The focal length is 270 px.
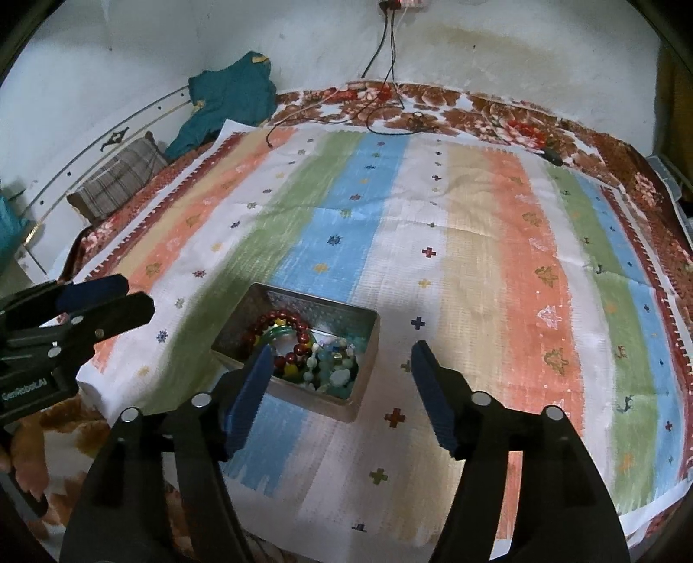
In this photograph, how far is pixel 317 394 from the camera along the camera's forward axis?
19.7 centimetres

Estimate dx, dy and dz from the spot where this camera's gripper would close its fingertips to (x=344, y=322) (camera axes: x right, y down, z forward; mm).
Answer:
(-3, 5, 145)

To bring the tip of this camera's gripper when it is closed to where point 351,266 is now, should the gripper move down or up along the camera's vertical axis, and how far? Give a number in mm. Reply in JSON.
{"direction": "up", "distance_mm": 59}

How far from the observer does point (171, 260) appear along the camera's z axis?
0.415 meters

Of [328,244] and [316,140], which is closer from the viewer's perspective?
[328,244]

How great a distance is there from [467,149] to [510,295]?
46.4 centimetres

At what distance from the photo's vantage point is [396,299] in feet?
1.067

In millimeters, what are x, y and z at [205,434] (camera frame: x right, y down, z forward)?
(-42, 45, 62)

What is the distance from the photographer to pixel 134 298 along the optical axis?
0.352ft

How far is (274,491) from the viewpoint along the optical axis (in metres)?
0.181

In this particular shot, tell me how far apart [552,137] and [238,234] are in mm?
966

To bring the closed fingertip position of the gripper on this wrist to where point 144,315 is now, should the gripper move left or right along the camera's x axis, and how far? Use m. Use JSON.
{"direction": "left", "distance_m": 0.111}

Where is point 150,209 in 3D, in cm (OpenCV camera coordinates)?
(-53.6, -20.2, 56.4)

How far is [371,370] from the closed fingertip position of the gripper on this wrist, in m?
0.151

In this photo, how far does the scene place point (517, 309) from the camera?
295 mm

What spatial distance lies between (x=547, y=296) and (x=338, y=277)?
303 mm

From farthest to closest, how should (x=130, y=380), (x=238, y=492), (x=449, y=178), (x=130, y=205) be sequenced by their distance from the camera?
1. (x=130, y=205)
2. (x=449, y=178)
3. (x=130, y=380)
4. (x=238, y=492)

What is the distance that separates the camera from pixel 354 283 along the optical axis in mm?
350

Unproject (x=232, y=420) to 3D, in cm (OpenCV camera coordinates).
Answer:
(-3.5, 4.2, 6.9)

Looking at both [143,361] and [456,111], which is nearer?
[143,361]

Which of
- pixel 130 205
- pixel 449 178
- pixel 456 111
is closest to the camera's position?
pixel 449 178

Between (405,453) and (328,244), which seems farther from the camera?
(328,244)

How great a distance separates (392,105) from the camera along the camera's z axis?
775mm

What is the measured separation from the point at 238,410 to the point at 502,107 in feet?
3.485

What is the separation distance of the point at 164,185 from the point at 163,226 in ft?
0.866

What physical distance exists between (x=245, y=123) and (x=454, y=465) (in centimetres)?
107.0

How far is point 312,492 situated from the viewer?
181 millimetres
